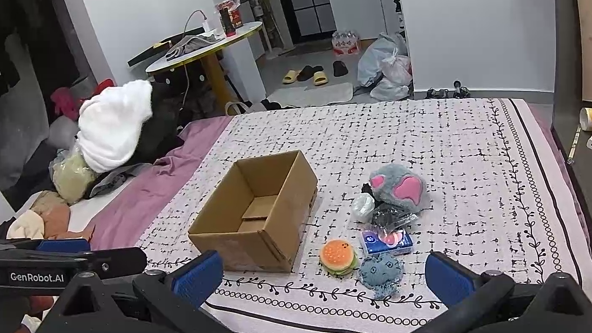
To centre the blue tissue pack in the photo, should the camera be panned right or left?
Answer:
Right
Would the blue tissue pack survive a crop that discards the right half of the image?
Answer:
No
